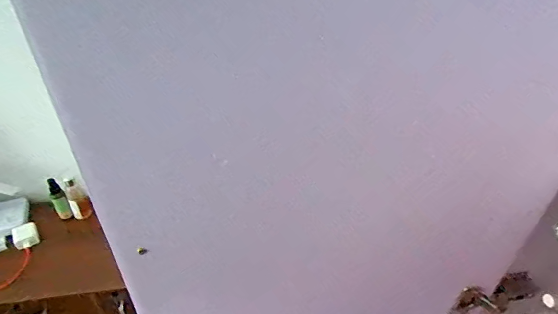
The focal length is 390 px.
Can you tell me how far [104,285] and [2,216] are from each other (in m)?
0.34

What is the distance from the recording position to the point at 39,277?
0.93 m

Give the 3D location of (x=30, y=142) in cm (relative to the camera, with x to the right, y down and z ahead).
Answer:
(-51.3, -3.0, 80.3)

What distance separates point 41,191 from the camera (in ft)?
3.17

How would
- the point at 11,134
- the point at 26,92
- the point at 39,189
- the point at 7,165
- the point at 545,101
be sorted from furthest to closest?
the point at 39,189, the point at 7,165, the point at 11,134, the point at 26,92, the point at 545,101

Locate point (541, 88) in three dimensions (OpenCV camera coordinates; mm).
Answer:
(190, -50, 283)

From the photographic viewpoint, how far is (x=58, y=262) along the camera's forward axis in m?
0.95

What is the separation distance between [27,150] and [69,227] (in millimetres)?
260

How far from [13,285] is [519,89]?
107.0 centimetres

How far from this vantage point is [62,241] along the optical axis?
38.86 inches

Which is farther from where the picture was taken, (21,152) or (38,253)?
(38,253)

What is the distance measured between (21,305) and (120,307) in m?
0.21

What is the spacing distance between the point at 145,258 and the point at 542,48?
0.49 metres

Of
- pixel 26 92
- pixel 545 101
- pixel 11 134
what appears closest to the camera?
pixel 545 101

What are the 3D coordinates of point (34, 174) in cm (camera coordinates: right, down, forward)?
(-57.4, 4.2, 91.4)

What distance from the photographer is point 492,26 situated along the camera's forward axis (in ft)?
0.86

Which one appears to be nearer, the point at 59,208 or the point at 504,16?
the point at 504,16

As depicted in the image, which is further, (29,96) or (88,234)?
(88,234)

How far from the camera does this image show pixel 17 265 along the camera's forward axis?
92.9 cm

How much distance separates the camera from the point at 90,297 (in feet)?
3.00

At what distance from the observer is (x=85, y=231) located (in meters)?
1.00

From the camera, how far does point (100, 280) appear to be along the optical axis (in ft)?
3.01

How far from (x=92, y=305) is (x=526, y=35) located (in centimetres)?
101.5
